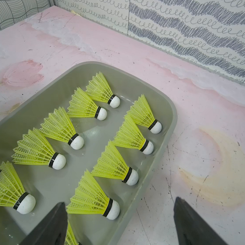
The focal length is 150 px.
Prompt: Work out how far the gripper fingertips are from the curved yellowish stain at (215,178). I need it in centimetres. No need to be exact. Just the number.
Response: 26

